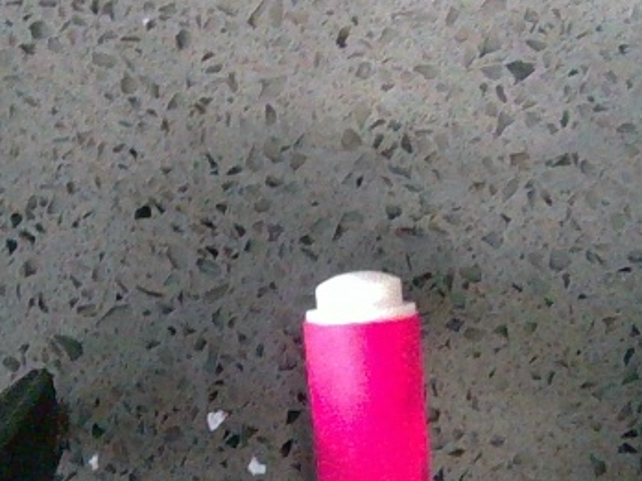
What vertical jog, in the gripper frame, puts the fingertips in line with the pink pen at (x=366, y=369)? Shift 8 millimetres up to line up.
